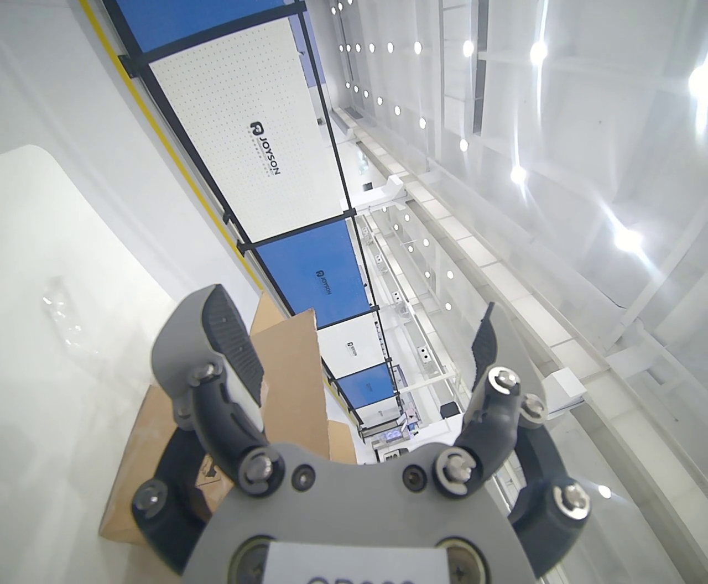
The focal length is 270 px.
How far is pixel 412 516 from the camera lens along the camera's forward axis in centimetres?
7.7

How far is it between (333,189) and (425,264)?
33.065ft

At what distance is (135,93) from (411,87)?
1160.9cm

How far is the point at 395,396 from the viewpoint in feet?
19.045

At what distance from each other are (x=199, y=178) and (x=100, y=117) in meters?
0.961

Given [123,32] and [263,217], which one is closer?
[123,32]

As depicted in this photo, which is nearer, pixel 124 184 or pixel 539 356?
pixel 124 184

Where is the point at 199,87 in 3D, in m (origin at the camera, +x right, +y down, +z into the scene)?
(-1.098, -1.389, 1.691)

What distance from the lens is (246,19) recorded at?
1508mm

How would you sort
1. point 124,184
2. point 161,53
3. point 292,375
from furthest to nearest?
point 161,53, point 124,184, point 292,375

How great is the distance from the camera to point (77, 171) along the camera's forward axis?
1011 mm

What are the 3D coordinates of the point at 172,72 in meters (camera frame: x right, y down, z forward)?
(-1.234, -1.431, 1.597)

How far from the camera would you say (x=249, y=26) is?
153.5 centimetres

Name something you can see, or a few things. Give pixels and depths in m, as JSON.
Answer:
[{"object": "box", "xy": [292, 377], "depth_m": 0.346}]

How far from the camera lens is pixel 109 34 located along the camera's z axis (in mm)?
1359

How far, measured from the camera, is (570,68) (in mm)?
4977

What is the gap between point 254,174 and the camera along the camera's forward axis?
7.124ft

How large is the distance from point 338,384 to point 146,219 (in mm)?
4153
